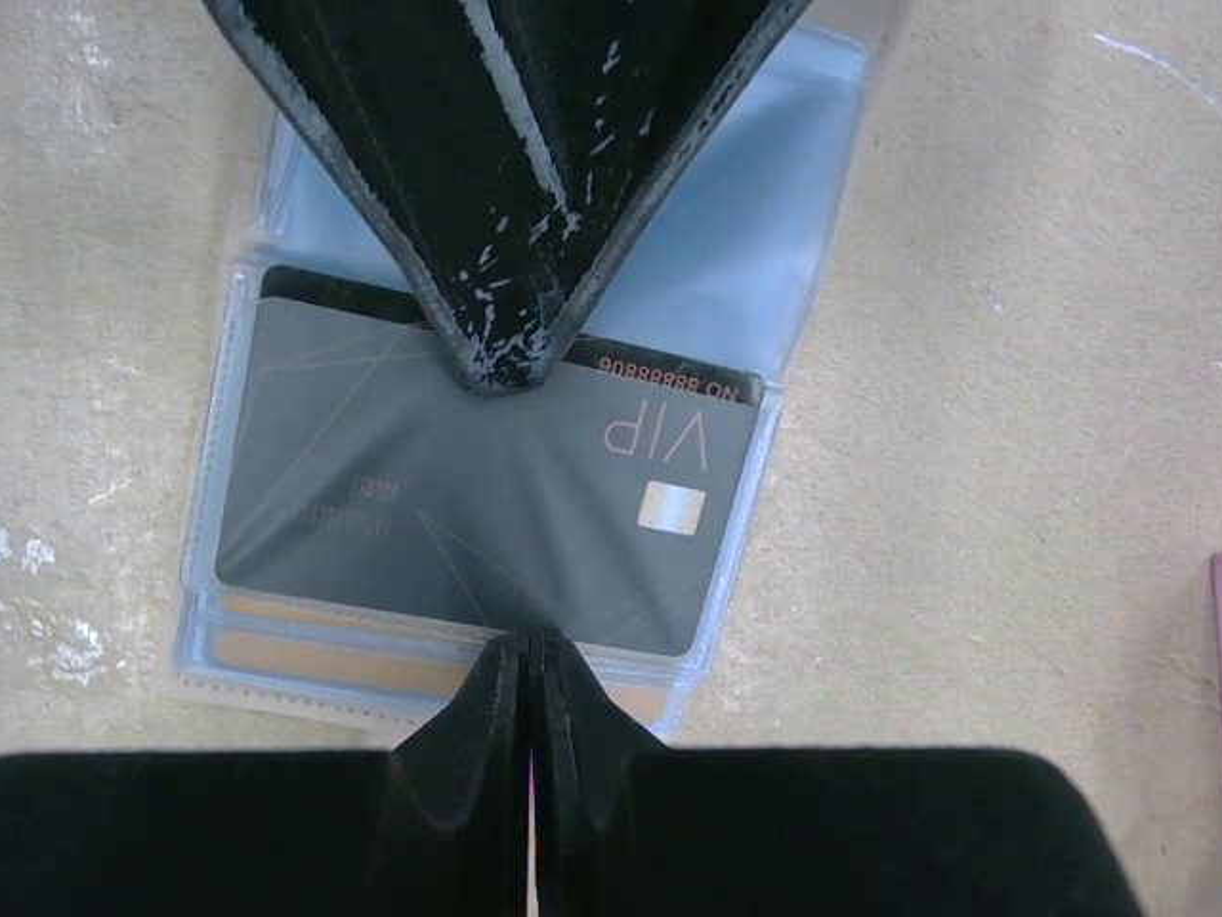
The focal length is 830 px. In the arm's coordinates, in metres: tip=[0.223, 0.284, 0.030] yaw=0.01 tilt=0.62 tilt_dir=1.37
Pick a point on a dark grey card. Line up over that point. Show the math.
Dark grey card: at (484, 518)
Going straight down, the gripper lands at: (512, 627)
Error right in the image ≈ -0.007 m
Error up in the image ≈ 0.027 m
Image right, in the arm's axes = (cos(yaw), sin(yaw)) = (cos(0.01), sin(0.01)) = (1.000, 0.010)
Image up, in the arm's axes = (-sin(yaw), cos(yaw)) = (-0.010, 1.000)
Move = error right · image right + error up · image up = -0.007 · (1.000, 0.010) + 0.027 · (-0.010, 1.000) = (-0.007, 0.027) m
Target = tip + move = (0.223, 0.284) + (-0.007, 0.027) = (0.216, 0.311) m
Length of the move = √((-0.007)² + 0.027²) = 0.028 m
Lined up already (within 0.02 m)? 0.028 ≥ 0.02, so no
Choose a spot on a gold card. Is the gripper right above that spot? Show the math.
Gold card: at (333, 663)
Going straight down, the gripper lands at: (512, 627)
Error right in the image ≈ -0.035 m
Error up in the image ≈ -0.002 m
Image right, in the arm's axes = (cos(yaw), sin(yaw)) = (cos(0.01), sin(0.01)) = (1.000, 0.010)
Image up, in the arm's axes = (-sin(yaw), cos(yaw)) = (-0.010, 1.000)
Move = error right · image right + error up · image up = -0.035 · (1.000, 0.010) + (-0.002) · (-0.010, 1.000) = (-0.035, -0.002) m
Target = tip + move = (0.223, 0.284) + (-0.035, -0.002) = (0.188, 0.282) m
Length of the move = √((-0.035)² + (-0.002)²) = 0.035 m
Lined up (within 0.02 m)? 0.035 ≥ 0.02, so no
